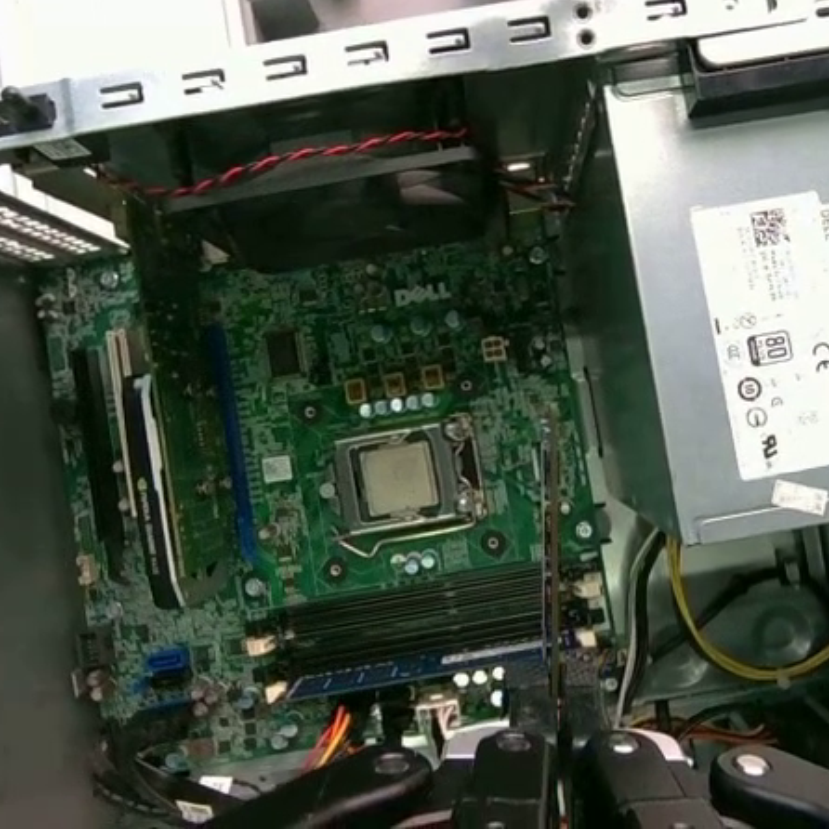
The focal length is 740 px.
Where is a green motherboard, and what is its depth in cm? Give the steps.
Location: (363, 421)
Edge pixels: (69, 496), (583, 445)
Apparent size = √((583 - 69)² + (496 - 445)²) = 517 px
Physical size ≈ 24.3 cm
Distance = focal length × physical size / apparent size = 740 × 24.3 / 517 = 34.8 cm
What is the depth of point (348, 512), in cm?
34.1
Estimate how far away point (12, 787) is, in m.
0.285
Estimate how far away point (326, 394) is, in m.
0.348
